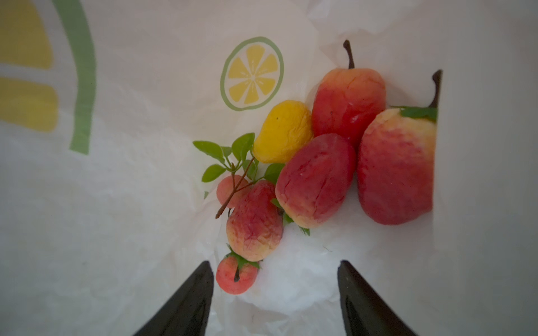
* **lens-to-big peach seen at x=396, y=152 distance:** 4.4 inches
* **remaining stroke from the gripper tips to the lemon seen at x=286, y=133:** 4.1 inches
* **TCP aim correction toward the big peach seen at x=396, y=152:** Right: 2.9 inches / up: 1.7 inches
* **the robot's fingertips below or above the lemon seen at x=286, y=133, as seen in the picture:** Below
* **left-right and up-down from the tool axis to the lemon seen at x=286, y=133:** Right: 0.5 inches / up: 1.3 inches
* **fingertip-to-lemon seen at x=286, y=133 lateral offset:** Right: 0.5 inches
